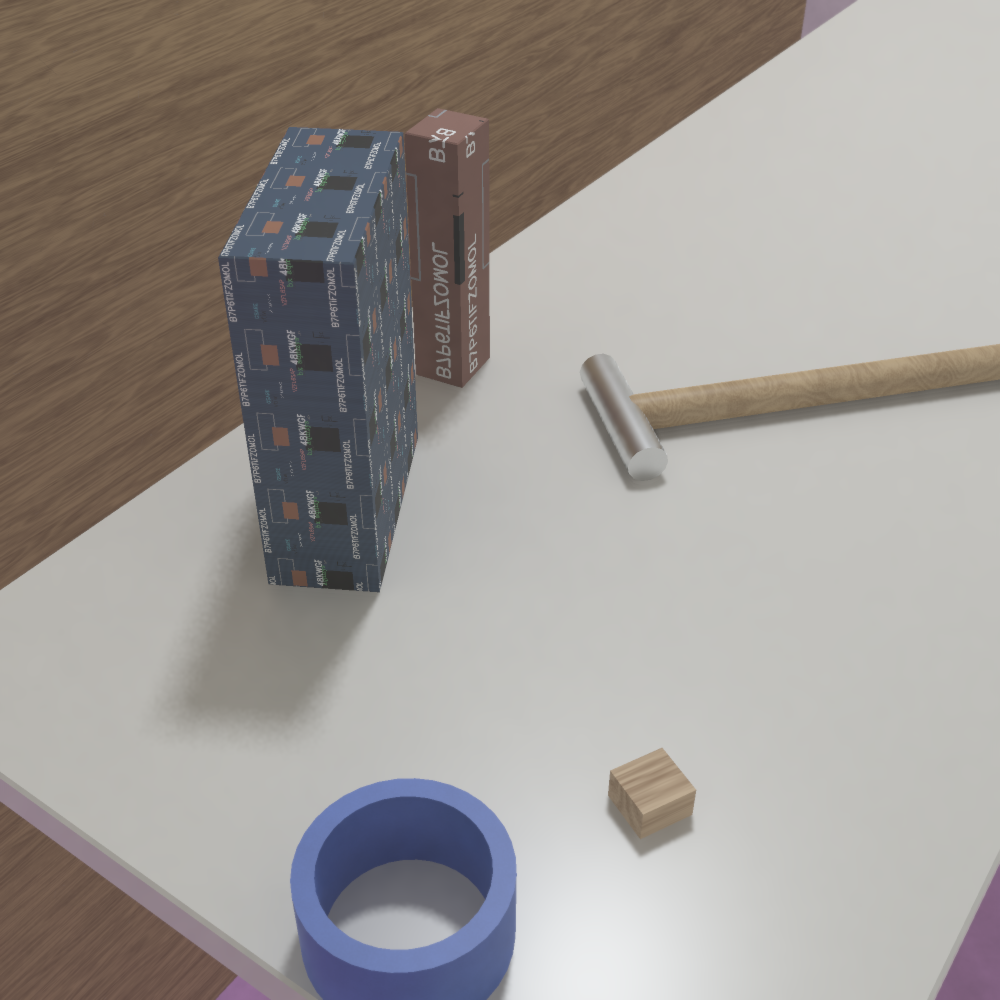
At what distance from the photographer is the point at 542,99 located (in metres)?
1.419

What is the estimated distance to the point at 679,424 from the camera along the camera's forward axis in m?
0.868

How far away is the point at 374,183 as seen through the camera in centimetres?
67.6

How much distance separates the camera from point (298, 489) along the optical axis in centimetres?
70.5

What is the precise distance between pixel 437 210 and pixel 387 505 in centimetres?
20.4

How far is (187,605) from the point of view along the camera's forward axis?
74.2 centimetres

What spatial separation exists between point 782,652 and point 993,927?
1.144 m

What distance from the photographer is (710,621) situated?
733mm

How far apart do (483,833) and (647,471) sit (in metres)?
0.325

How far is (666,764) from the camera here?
24.79 inches

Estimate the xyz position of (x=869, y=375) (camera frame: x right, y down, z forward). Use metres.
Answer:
(0.252, -0.085, 0.882)

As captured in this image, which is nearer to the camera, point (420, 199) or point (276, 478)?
point (276, 478)

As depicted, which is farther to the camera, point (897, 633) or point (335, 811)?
point (897, 633)

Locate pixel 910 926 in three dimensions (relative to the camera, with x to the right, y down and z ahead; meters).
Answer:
(0.185, 0.193, 0.584)

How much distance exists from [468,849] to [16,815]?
0.704m

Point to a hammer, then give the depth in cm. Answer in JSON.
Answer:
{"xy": [763, 395], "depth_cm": 86.9}

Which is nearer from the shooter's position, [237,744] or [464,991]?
[464,991]

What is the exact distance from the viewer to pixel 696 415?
2.829 feet
